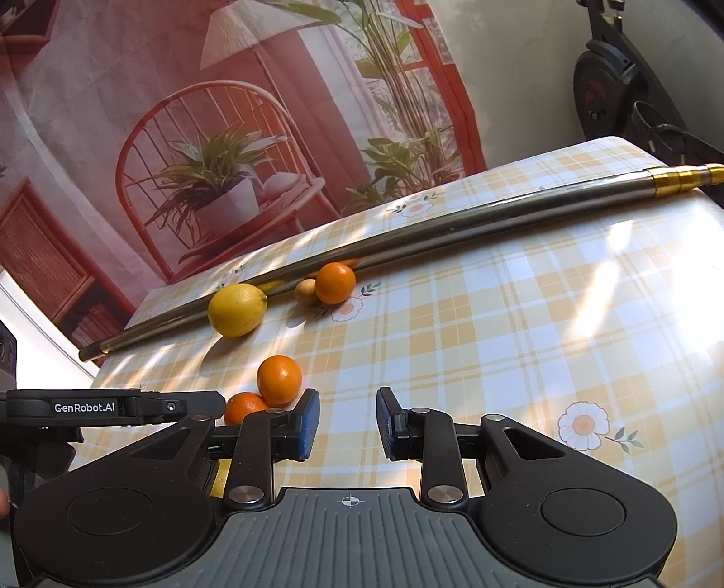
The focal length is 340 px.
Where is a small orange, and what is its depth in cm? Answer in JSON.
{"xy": [335, 278], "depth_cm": 29.4}
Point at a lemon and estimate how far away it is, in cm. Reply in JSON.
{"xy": [237, 309], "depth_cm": 31.3}
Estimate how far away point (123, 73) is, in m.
0.41
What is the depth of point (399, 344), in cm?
24.4
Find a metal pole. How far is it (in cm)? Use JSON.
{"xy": [546, 205], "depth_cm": 24.4}
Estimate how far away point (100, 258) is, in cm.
57.2
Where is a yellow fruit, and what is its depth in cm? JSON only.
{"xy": [305, 295], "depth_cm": 31.3}
